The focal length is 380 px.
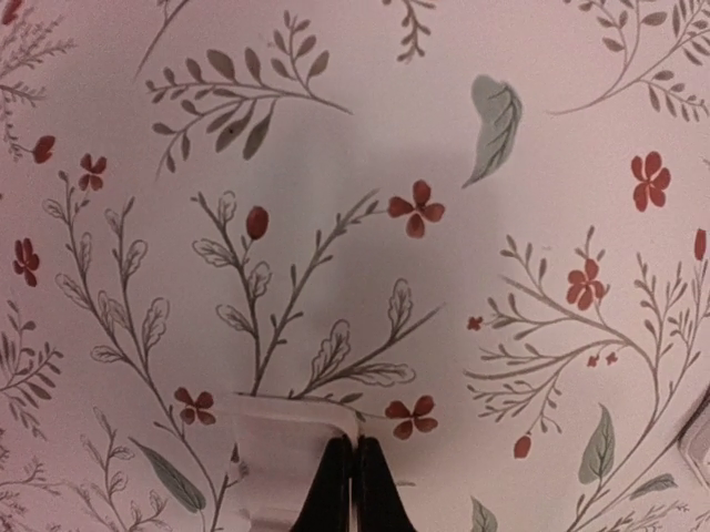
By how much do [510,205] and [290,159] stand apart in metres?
0.05

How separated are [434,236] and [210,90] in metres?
0.07

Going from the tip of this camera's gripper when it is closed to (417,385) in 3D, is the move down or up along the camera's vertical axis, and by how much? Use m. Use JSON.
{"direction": "up", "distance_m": 0.020}

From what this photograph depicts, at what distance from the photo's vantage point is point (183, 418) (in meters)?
0.10

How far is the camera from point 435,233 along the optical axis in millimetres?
87

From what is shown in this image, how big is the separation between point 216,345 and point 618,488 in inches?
5.66

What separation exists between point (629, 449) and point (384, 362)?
0.304ft

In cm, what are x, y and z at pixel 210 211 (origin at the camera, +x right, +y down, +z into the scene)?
(-3.6, -1.2, 9.1)

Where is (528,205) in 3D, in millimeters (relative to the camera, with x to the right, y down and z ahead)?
(43, -13, 85)

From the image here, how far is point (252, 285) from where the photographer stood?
9.2cm

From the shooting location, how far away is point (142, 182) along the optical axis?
91 mm

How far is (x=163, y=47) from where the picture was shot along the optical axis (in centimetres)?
8.5

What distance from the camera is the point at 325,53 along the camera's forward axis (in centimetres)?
8.3

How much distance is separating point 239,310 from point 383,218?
43mm

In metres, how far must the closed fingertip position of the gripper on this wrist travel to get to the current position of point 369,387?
0.02

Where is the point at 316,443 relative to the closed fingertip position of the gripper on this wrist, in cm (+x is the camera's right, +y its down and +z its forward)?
(-1.0, -0.1, 0.5)

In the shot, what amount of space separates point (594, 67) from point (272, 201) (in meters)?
0.09

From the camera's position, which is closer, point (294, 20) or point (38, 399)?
point (294, 20)

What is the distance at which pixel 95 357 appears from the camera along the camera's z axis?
0.10 metres

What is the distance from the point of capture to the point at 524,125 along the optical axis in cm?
8.2

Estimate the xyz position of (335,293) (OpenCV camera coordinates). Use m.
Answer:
(-0.004, 0.008, 0.091)

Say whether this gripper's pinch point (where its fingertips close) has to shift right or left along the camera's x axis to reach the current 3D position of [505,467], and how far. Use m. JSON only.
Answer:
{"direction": "right", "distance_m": 0.046}

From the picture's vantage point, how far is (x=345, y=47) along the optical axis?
82 mm
